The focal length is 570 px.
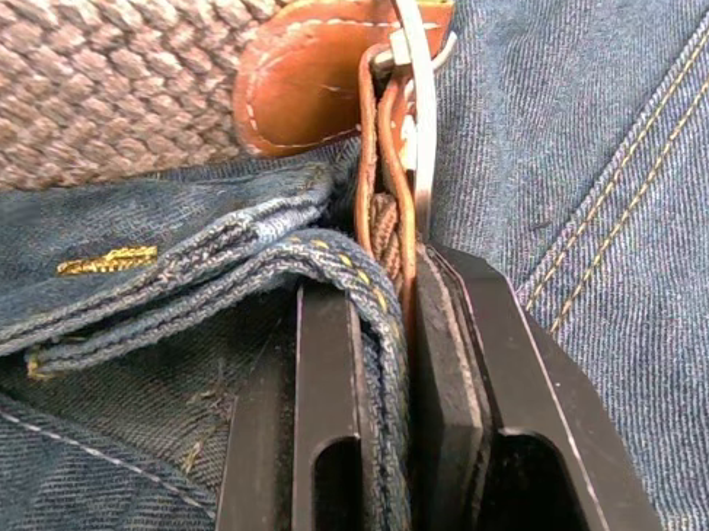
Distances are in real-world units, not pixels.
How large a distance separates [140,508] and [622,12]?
14.1 cm

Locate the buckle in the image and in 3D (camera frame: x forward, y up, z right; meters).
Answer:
[424,95], at (0.081, 0.024, 0.010)

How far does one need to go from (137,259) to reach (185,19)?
4.1 cm

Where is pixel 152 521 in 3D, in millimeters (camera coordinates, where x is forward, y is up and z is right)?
(81, -38, -30)

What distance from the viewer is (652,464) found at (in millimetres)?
82

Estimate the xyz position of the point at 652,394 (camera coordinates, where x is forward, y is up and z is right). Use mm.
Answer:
(87, -20, 46)

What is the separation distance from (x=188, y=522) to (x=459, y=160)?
0.260 ft

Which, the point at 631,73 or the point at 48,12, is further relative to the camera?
the point at 631,73

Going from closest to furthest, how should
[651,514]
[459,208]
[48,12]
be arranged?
[651,514], [48,12], [459,208]

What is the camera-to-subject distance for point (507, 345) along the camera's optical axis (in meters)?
0.066

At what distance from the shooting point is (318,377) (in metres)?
0.062

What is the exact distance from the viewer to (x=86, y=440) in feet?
0.286

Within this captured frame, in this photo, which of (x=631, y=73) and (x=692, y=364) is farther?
(x=631, y=73)

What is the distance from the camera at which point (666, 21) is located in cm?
13.0

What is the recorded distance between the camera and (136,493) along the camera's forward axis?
84mm

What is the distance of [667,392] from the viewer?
87 mm

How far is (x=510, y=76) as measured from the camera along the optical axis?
0.127 m
